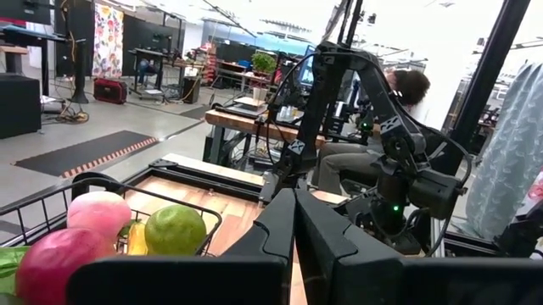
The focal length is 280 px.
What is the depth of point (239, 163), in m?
2.54
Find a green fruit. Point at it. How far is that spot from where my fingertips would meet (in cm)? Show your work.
Where the fingertips would meet: at (298, 202), depth ≈ 11.0 cm
Green fruit: at (176, 231), depth ≈ 31.9 cm
Ahead = object depth − fingertip depth = 31.9 − 11.0 = 20.9 cm
Right of the fingertips ≈ -12.3 cm
Down from the fingertips ≈ 7.1 cm
Straight-line distance = √(ahead² + right² + down²) = √(20.9² + (-12.3)² + 7.1²) = 25.3 cm
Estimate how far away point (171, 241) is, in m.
0.31
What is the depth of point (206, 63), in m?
5.44
